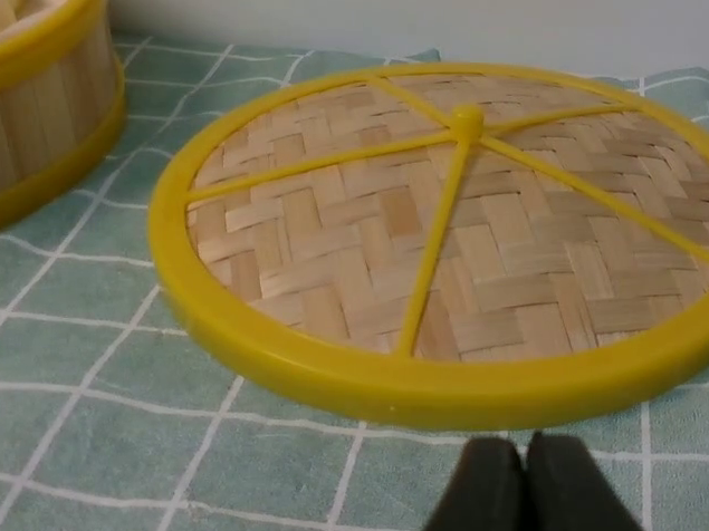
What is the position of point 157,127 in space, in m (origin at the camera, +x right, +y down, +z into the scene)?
(-0.096, -0.068, 0.512)

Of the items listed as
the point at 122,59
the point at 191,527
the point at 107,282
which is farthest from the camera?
the point at 122,59

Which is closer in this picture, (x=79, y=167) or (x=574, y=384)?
(x=574, y=384)

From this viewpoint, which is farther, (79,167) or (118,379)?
(79,167)

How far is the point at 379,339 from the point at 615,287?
0.298 ft

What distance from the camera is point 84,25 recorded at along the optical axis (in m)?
0.463

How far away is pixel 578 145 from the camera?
0.437 metres

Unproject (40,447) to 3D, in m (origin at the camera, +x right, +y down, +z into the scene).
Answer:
(-0.099, 0.058, 0.338)

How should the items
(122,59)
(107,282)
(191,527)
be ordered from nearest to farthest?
1. (191,527)
2. (107,282)
3. (122,59)

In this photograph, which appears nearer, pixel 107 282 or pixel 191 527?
pixel 191 527

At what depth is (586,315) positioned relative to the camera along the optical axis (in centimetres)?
35.4

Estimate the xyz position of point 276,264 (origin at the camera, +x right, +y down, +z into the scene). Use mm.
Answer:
(-29, 0, 380)

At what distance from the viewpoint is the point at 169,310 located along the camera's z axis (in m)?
0.393

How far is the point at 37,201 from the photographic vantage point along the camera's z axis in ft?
1.478

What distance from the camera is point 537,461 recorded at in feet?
0.334

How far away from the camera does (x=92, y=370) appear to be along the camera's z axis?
1.205 feet

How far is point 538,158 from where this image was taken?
0.421 meters

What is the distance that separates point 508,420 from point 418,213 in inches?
3.86

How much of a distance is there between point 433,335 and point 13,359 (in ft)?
0.484

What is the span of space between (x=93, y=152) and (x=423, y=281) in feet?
0.624

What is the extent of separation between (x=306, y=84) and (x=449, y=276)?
175 mm

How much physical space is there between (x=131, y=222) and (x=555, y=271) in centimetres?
18.5

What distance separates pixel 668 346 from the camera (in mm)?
342
